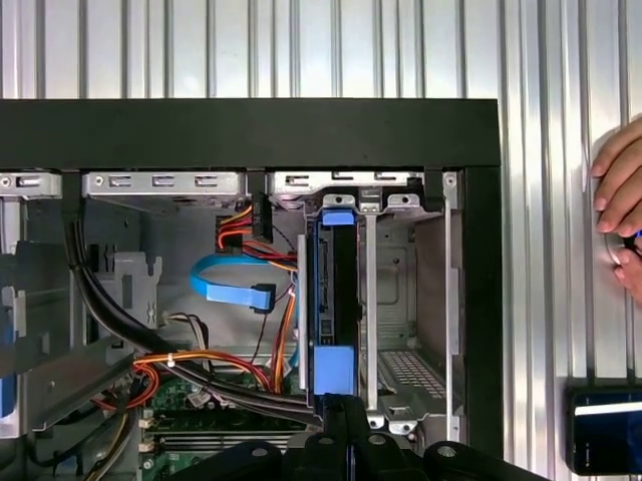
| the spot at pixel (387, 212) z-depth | 22 centimetres |
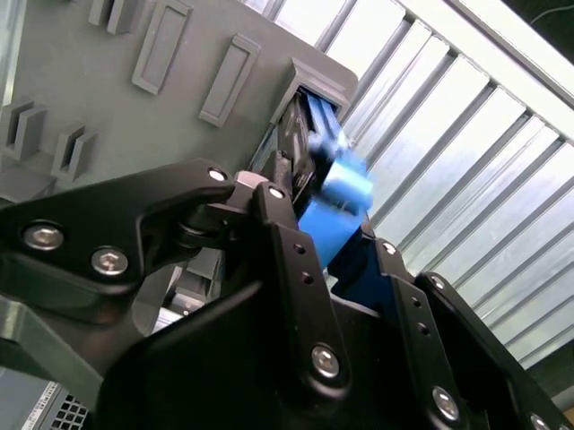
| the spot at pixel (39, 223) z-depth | 7 centimetres |
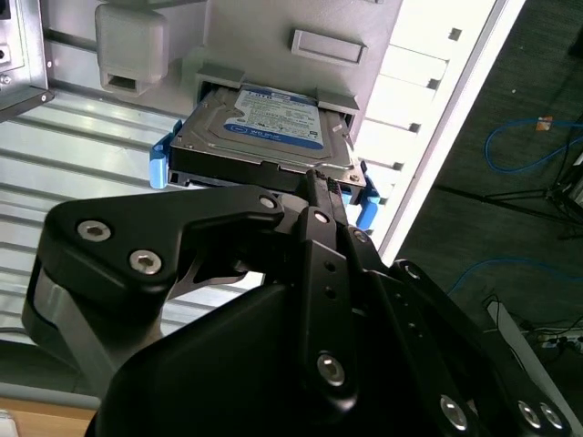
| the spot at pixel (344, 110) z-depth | 28 centimetres |
